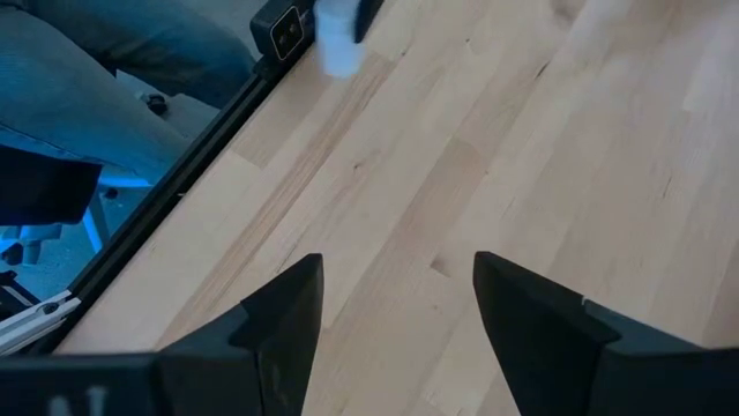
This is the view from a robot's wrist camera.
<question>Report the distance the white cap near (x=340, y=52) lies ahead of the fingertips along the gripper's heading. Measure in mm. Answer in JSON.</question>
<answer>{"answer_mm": 211}</answer>
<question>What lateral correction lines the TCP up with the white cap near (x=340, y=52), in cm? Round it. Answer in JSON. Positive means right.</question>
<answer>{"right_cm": -3}</answer>
